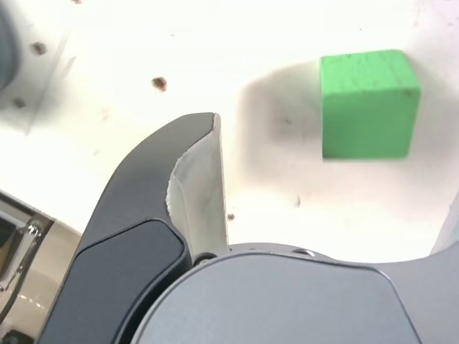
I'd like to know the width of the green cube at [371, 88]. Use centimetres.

4.0

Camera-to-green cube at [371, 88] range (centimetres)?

14.0

